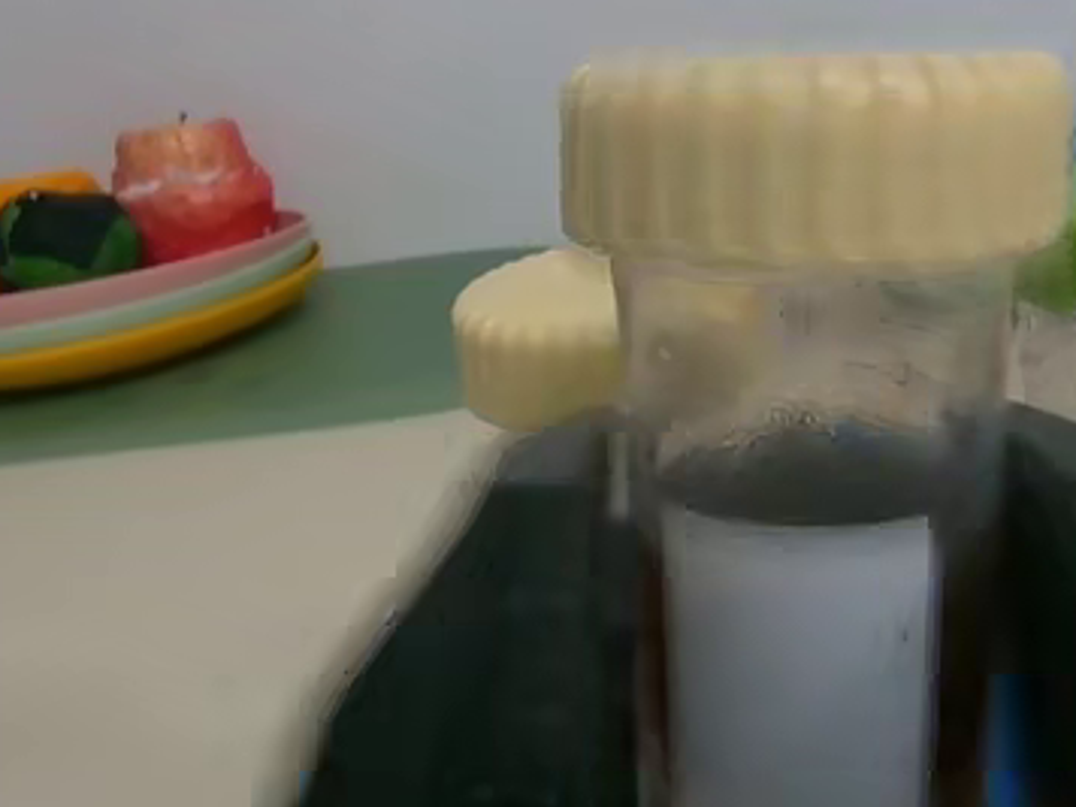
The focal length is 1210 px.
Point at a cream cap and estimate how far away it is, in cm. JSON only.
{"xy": [784, 161], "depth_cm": 7.2}
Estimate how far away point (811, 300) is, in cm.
8.0
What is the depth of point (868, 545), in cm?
8.1
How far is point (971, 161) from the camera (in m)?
0.074
